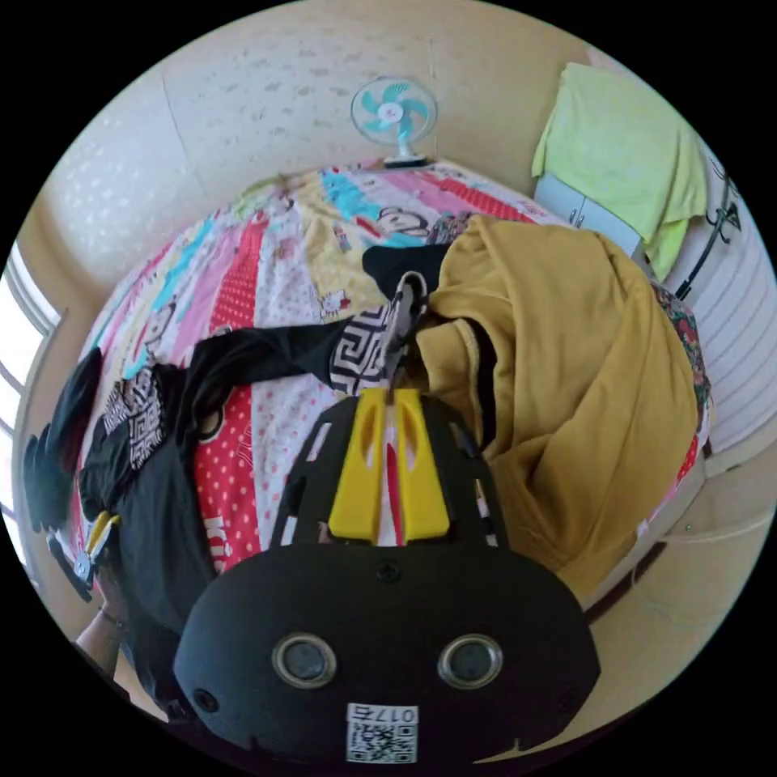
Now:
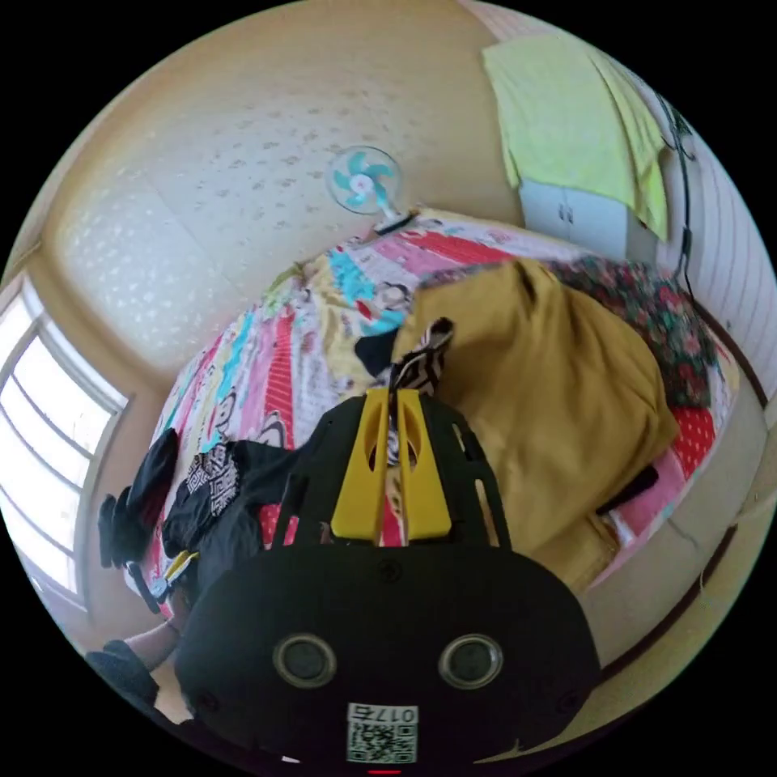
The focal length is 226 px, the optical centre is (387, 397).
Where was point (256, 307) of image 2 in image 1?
[221, 212]
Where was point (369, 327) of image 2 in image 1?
[376, 243]
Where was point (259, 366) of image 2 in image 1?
[211, 272]
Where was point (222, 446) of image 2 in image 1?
[149, 370]
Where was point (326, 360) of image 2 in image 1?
[310, 270]
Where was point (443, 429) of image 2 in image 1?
on the gripper
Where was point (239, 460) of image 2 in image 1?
[164, 390]
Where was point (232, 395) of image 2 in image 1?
[171, 305]
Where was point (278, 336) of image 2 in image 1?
[243, 241]
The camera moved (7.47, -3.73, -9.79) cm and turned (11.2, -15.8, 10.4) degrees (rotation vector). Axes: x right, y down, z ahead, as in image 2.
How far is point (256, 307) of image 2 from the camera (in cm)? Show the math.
Match in image 1: (221, 212)
Lens distortion: too large to triangulate
Depth by eye ≈ 108.4 cm
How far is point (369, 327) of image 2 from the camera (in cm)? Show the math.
Match in image 1: (376, 243)
Lens distortion: too large to triangulate
Depth by eye ≈ 46.7 cm
